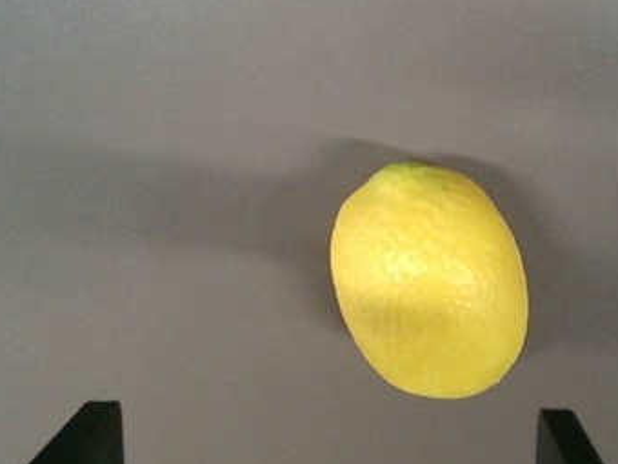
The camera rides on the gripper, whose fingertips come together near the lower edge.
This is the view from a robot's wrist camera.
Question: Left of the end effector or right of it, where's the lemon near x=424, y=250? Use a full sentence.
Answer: In the photo, the lemon near x=424, y=250 is found to the right of the gripper.

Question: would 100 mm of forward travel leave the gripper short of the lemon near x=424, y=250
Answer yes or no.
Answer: No.

